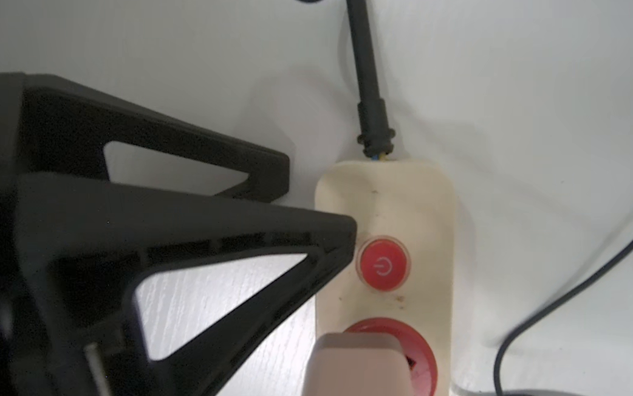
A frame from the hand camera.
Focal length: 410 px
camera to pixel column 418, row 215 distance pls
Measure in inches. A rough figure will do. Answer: 5 inches
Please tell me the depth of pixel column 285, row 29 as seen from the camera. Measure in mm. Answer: 164 millimetres
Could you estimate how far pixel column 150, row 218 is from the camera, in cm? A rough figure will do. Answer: 9 centimetres
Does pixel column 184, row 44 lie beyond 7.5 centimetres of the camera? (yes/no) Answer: yes
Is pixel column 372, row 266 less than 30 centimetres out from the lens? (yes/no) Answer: yes
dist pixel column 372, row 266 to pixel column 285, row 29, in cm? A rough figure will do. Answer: 9 centimetres
